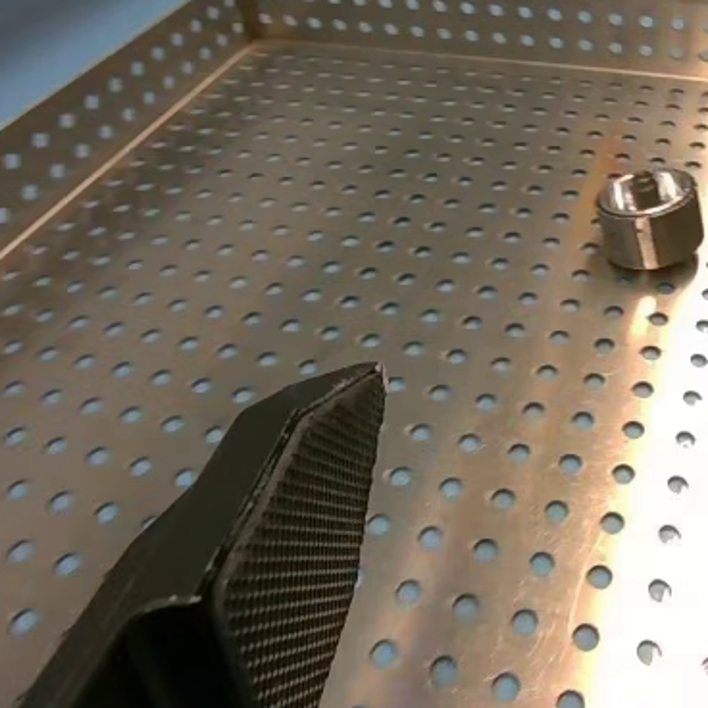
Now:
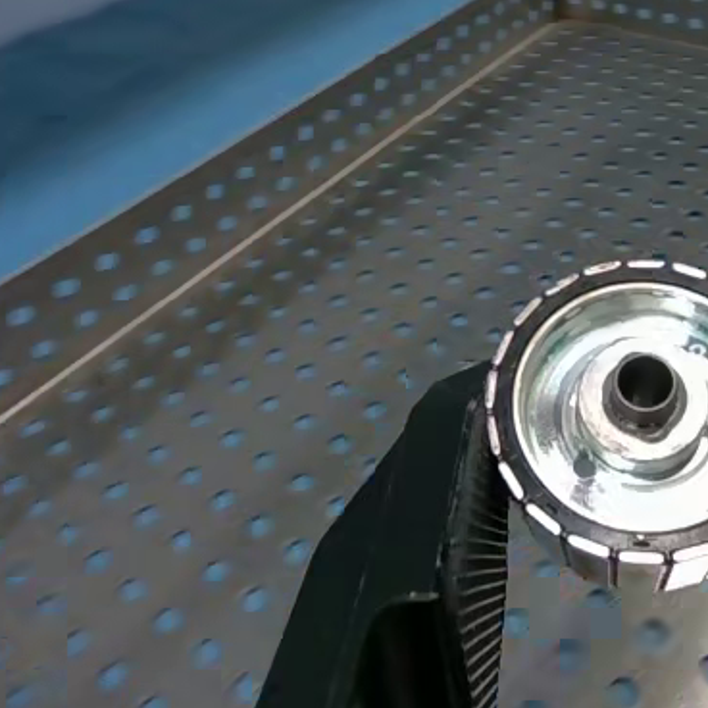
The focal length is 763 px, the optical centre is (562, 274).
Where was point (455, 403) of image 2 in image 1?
on the gripper
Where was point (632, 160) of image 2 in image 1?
[338, 176]
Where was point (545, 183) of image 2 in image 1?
[248, 215]
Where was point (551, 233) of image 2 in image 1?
[257, 266]
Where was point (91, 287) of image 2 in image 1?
out of view
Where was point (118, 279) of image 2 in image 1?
out of view
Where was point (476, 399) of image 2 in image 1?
on the gripper
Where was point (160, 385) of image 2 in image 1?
out of view
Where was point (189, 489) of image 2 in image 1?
out of view
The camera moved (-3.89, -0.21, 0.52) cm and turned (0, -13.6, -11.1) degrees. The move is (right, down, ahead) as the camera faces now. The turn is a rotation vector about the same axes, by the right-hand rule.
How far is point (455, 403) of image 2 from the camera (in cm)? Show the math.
In image 1: it moves with the camera, so can't triangulate
Depth ≈ 9.0 cm
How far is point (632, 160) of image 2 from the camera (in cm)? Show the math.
In image 1: (338, 176)
Lens distortion: small
Without the rotation = (338, 176) rotated by (0, 13.6, 11.1) degrees = (546, 157)
Disparity in x = 546 - 632 = -86 px
Pixels from centre = 546 - 562 = -16 px
Depth = (focal length * move right - pixels from centre * move ahead) / disparity = (763 * (-3.89) - (-16) * 0.52) / (-86) = (-2968.07 - (-8.32)) / (-86) = -2959.75 / (-86) = 34.4 cm
